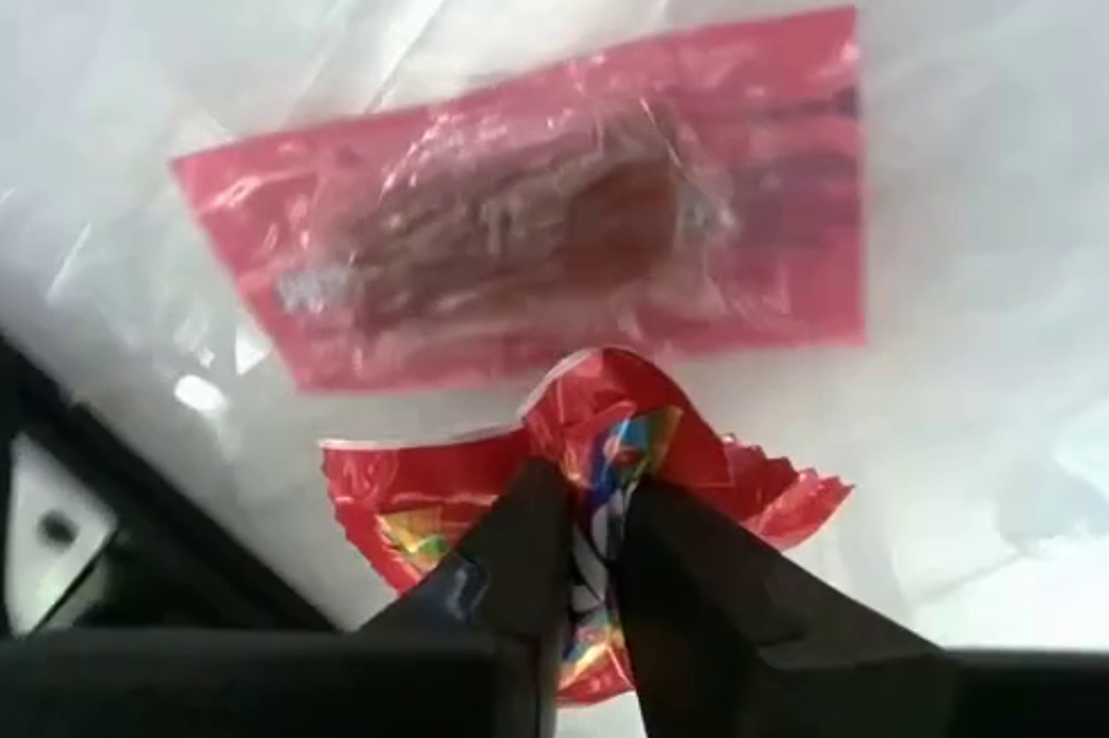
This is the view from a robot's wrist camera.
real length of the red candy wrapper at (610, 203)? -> 117 mm.
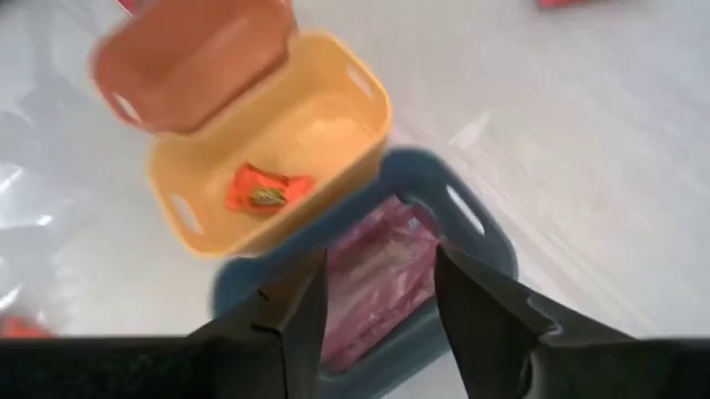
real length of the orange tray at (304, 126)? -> 156 mm.
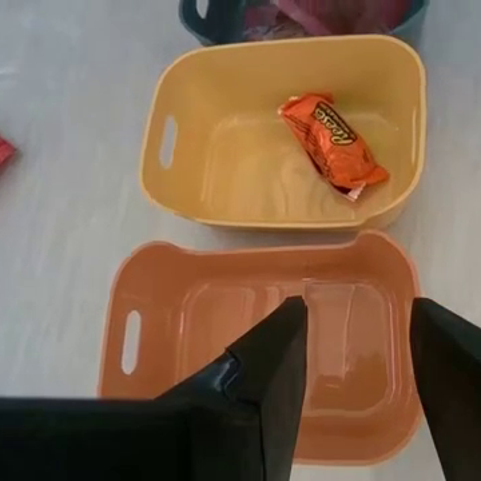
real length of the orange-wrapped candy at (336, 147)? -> 70 mm.
